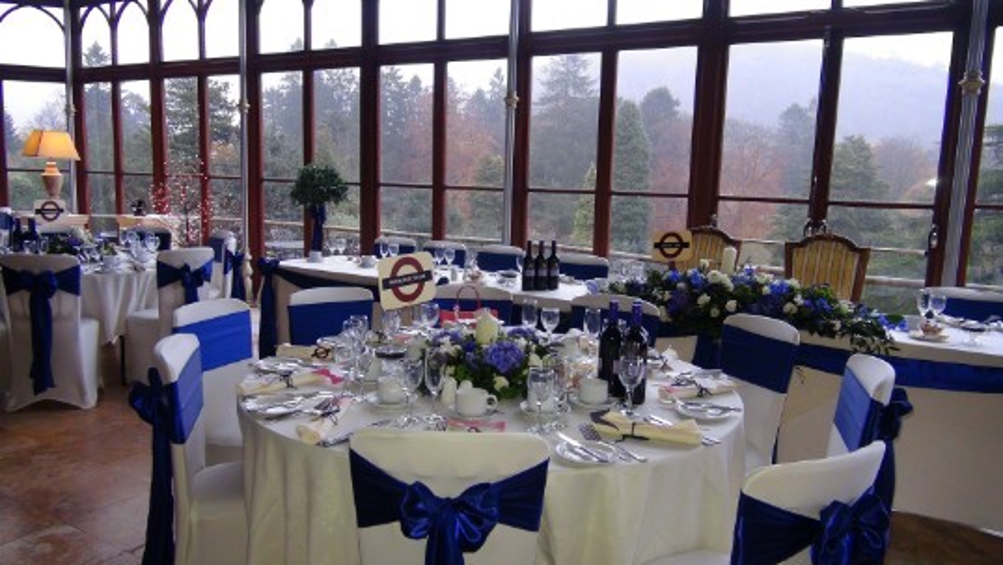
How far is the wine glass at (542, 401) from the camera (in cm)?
229.9
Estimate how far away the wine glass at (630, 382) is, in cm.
241.2
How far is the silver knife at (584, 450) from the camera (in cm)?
209.4
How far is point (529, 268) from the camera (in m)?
4.820
